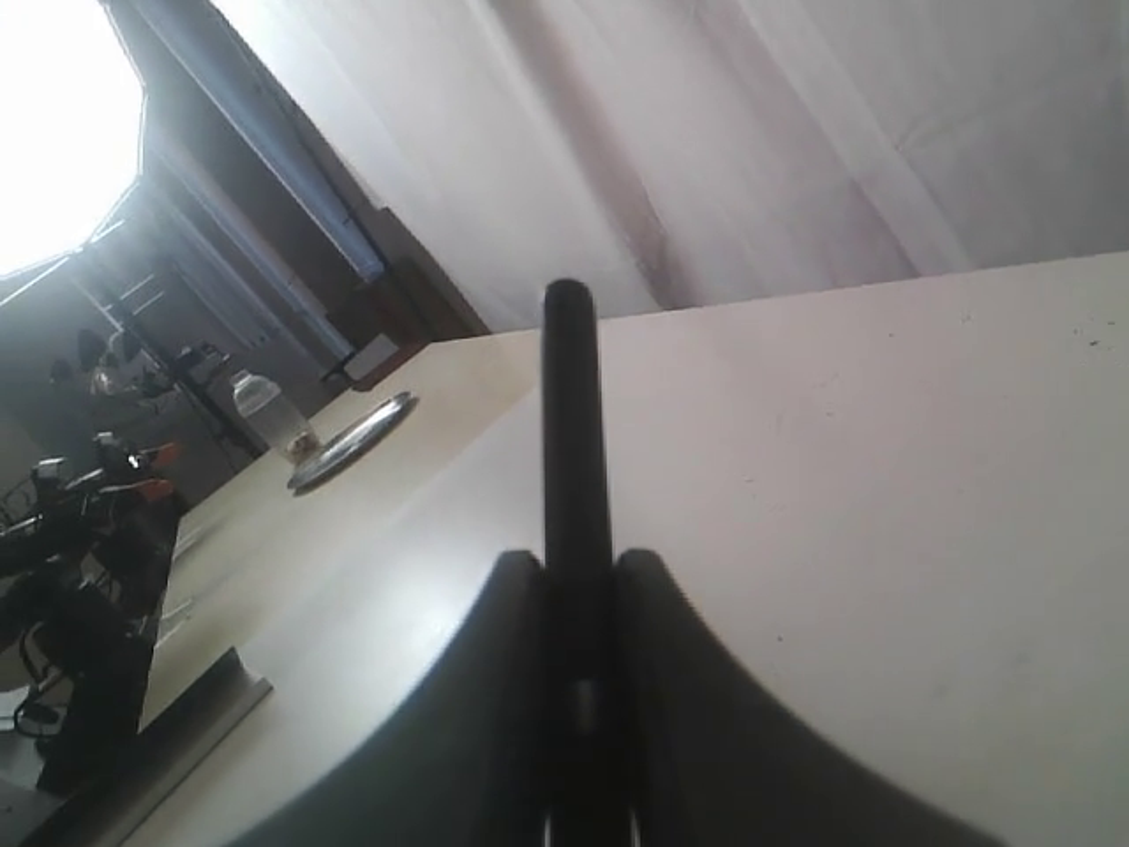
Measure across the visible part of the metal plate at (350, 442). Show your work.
True span ≈ 26.3 cm
Edges: (292, 488), (413, 397)
Span in pixels = sqrt((413 - 292)^2 + (488 - 397)^2) = 151 px
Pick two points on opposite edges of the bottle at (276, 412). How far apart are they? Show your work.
True span ≈ 8.7 cm
Edges: (256, 430), (290, 401)
Span in pixels = sqrt((290 - 256)^2 + (430 - 401)^2) = 45 px
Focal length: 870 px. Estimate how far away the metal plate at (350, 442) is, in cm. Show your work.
Distance from the camera = focal length * true span / span in pixels = 870 * 26.3 / 151 = 151.5 cm
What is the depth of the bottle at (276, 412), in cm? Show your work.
Distance from the camera = focal length * true span / span in pixels = 870 * 8.7 / 45 = 168.2 cm
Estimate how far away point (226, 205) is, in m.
3.95
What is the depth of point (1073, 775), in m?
0.24
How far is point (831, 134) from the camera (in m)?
0.74
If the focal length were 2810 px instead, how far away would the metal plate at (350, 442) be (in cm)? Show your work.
Distance from the camera = focal length * true span / span in pixels = 2810 * 26.3 / 151 = 489.4 cm
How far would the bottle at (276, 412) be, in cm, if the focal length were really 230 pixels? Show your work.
Distance from the camera = focal length * true span / span in pixels = 230 * 8.7 / 45 = 44.5 cm
